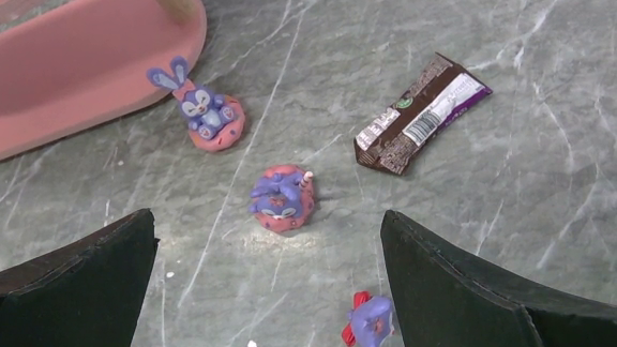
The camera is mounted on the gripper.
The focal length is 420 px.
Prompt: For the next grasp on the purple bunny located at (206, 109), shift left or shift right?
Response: Left.

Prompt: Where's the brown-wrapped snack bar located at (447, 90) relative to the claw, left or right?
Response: Right.

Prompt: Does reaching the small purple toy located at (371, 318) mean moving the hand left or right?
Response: Right.

